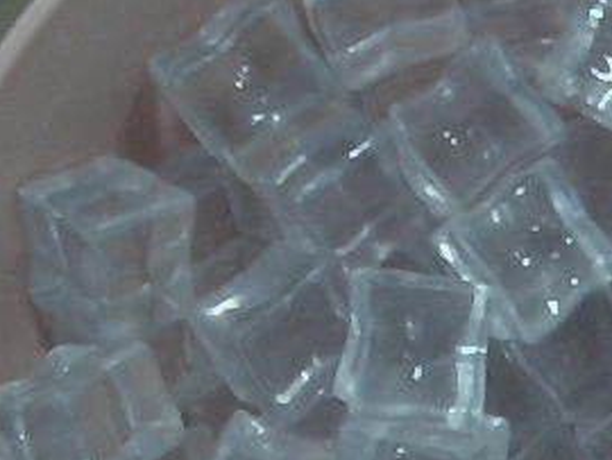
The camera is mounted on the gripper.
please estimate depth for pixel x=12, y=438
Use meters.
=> Its depth is about 0.162 meters.
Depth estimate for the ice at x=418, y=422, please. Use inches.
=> Estimated at 6.7 inches.
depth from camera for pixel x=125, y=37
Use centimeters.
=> Depth: 17.1 centimeters.
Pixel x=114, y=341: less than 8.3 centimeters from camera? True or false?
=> False
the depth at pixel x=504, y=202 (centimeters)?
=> 17.6 centimeters.
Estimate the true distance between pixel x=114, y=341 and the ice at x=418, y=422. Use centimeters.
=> I'd say 5.1 centimeters.
